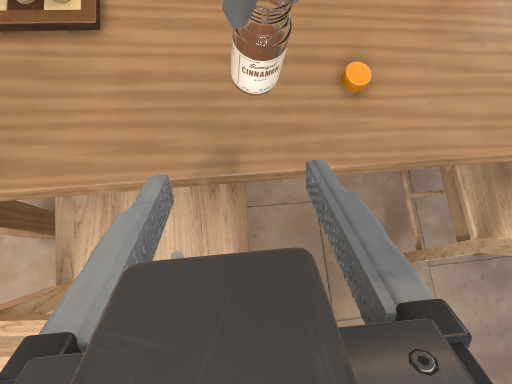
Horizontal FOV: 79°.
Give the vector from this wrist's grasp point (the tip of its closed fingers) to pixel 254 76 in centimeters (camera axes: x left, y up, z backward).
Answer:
(-0.8, 8.9, -8.5)

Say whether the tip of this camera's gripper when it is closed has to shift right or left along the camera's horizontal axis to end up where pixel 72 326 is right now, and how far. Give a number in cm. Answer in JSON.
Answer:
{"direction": "left", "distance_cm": 3.7}

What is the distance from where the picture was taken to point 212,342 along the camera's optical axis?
3.6 cm

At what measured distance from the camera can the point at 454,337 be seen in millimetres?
68

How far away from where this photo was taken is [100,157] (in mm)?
388

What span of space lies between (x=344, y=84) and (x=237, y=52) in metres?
0.254

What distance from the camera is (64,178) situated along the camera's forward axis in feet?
1.241

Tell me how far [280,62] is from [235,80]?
0.046 m

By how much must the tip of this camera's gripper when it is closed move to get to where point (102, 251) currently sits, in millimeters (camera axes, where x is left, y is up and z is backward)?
(43, -26, 62)

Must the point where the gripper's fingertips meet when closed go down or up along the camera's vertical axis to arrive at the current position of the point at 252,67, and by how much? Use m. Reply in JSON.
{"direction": "up", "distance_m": 0.091}

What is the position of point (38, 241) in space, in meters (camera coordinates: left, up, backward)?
(0.747, -0.170, -1.065)

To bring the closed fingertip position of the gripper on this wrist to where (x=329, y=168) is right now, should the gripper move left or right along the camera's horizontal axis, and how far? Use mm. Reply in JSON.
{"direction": "right", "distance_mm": 46}

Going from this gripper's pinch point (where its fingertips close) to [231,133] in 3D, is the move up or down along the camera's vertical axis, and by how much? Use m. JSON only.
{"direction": "up", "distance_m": 0.072}

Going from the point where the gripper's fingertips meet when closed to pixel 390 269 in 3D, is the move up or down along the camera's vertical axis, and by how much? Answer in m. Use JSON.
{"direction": "down", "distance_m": 0.028}

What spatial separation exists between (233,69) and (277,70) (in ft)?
0.125

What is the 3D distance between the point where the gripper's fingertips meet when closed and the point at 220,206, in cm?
53.6

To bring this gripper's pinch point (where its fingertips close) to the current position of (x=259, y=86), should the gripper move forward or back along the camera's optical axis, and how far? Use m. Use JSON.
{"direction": "forward", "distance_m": 0.100}

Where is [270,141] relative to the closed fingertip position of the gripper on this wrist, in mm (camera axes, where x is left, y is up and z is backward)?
(-29, 62, -249)

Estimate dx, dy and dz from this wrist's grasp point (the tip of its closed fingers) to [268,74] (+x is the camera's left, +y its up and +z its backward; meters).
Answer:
(-0.020, 0.090, -0.085)

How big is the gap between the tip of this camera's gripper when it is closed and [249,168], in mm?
239
